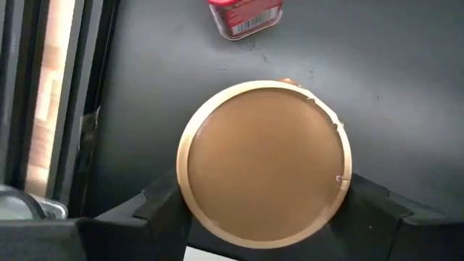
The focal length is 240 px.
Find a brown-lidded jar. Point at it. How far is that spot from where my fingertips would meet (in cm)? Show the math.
Where the fingertips would meet: at (255, 173), depth: about 11.0 cm
Brown-lidded jar: at (264, 159), depth: about 8.5 cm
Forward = object depth - fingertip depth = 8.5 - 11.0 = -2.5 cm
Right of the fingertips: about 0.1 cm
Down from the fingertips: about -0.9 cm
Distance = sqrt(forward^2 + right^2 + down^2) = sqrt((-2.5)^2 + 0.1^2 + (-0.9)^2) = 2.7 cm
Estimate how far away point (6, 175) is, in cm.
19.0
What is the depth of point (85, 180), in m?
0.20
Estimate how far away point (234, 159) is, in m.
0.09
